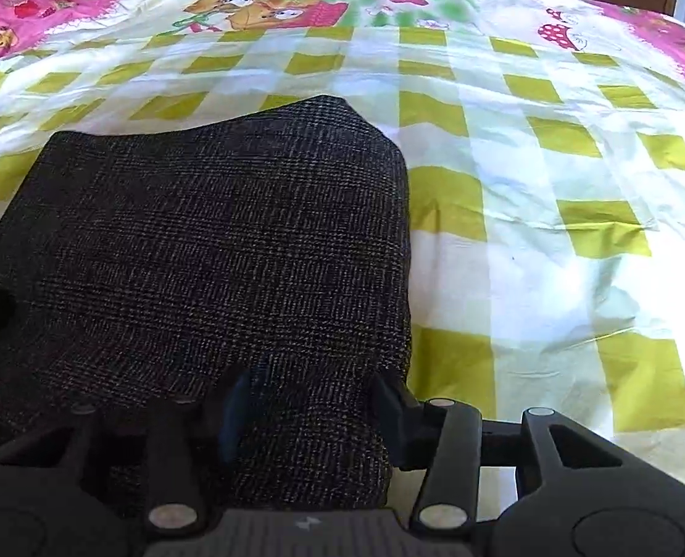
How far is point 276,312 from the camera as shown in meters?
0.173

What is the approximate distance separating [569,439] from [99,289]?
0.571 feet

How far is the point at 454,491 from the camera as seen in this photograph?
0.211 ft

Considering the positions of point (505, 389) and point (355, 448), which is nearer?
point (355, 448)

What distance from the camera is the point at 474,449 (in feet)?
0.253

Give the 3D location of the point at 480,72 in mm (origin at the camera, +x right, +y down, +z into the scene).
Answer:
(143, -207, 420)

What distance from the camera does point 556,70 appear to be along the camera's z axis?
1.439 feet

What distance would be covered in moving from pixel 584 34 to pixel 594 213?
48.5 centimetres

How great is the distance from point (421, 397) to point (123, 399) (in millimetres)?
115

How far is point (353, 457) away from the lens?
128 mm

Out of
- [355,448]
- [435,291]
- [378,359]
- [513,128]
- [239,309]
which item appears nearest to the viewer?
[355,448]

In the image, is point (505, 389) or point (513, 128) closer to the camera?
point (505, 389)

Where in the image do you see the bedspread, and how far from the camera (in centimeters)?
(550, 214), 26.7 centimeters

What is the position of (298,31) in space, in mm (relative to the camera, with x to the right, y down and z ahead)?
(-50, -306, 510)

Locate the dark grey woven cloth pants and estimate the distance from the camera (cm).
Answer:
[204,239], 19.4 cm

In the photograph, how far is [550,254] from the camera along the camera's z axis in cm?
24.5

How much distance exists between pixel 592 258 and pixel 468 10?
53.5cm

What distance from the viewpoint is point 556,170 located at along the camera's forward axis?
0.300 m

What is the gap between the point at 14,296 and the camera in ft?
0.513
